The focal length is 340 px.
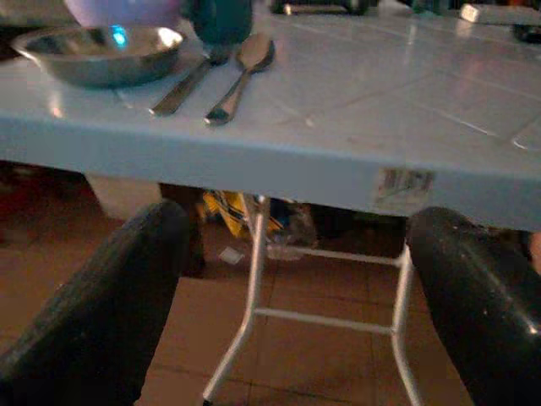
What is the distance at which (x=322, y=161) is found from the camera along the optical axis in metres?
0.217

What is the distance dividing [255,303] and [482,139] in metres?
0.668

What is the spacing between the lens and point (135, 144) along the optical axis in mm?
238

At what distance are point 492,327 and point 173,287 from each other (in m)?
0.073

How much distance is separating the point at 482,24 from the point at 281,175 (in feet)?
2.108

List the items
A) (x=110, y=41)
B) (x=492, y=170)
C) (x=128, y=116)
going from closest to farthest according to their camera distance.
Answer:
(x=492, y=170) < (x=128, y=116) < (x=110, y=41)

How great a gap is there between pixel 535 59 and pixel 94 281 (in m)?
0.553

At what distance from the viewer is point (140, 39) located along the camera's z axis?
14.27 inches

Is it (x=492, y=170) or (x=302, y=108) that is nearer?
(x=492, y=170)

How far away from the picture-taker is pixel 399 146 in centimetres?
22.5

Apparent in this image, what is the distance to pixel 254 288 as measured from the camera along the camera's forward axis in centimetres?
80.0

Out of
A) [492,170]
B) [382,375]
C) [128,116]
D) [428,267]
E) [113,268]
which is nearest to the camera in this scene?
[113,268]

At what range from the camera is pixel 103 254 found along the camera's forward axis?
0.069 metres

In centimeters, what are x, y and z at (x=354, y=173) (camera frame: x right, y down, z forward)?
(5.4, -1.6, 21.7)

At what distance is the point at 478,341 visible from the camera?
0.068 metres

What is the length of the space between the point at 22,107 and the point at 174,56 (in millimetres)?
130

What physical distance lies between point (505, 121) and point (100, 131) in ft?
1.003

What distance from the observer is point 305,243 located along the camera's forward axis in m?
0.937

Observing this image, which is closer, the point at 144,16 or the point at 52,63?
the point at 52,63

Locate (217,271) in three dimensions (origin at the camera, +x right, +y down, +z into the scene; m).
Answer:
(-0.164, 0.227, 1.063)

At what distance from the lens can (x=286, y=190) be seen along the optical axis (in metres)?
0.234

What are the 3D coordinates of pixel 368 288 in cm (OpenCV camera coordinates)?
(29.5, 27.3, 102.4)

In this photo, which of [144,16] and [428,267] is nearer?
[428,267]
